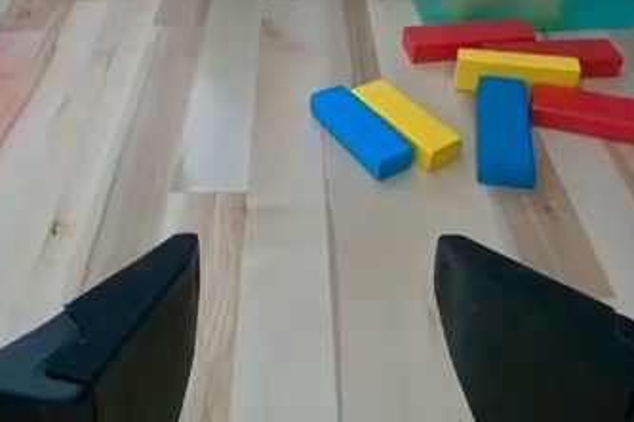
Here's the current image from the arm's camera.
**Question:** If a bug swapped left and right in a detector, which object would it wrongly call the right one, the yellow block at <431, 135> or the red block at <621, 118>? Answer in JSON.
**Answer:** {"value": "the yellow block"}

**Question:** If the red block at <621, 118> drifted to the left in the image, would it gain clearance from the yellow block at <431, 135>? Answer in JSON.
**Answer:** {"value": "no"}

